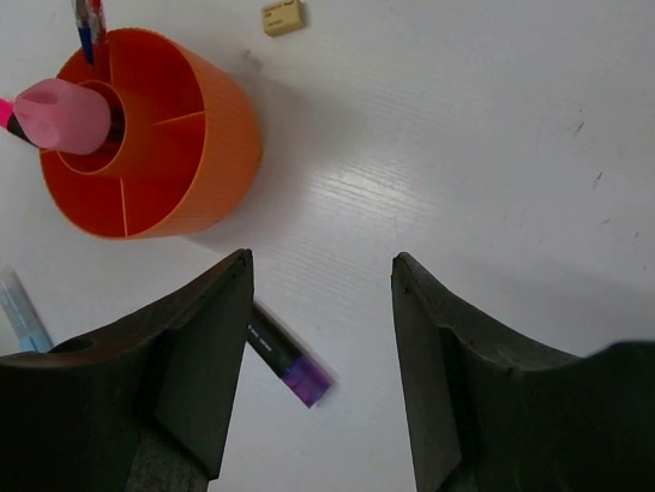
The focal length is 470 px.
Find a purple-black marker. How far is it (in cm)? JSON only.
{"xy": [289, 364], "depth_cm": 36.5}
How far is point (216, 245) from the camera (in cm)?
40.6
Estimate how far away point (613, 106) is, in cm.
31.4
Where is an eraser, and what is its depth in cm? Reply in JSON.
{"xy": [283, 16], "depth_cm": 38.1}
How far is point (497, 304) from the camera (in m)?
0.333
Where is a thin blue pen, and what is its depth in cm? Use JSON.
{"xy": [78, 10], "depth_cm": 30.7}
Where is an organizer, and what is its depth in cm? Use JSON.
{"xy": [215, 156], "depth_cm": 31.3}
